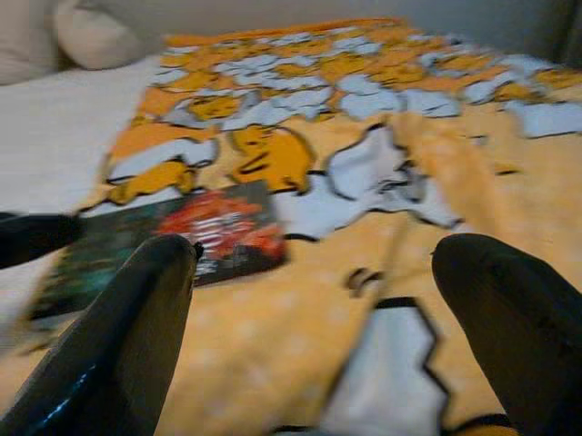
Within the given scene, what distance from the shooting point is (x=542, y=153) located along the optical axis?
15.74 inches

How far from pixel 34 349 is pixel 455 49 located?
2.924ft

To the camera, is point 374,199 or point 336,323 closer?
point 336,323

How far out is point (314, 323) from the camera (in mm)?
203

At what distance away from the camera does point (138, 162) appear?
471mm

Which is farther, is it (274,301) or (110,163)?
(110,163)

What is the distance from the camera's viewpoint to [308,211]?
0.336 metres

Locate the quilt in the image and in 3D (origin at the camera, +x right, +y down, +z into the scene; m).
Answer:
(383, 136), at (0.098, -0.083, 0.393)

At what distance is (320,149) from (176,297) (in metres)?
0.346

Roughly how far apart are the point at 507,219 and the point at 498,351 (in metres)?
0.216

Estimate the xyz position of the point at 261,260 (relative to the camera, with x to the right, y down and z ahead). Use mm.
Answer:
(-23, 35, 283)

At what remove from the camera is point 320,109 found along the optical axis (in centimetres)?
58.6

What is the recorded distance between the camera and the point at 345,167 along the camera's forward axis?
382mm

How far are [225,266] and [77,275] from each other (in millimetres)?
126

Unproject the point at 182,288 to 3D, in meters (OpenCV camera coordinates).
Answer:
(-0.027, 0.018, 0.090)

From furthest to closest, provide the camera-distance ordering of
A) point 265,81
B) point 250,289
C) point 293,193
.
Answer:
1. point 265,81
2. point 293,193
3. point 250,289

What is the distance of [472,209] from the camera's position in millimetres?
285

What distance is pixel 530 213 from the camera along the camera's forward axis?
26.5cm
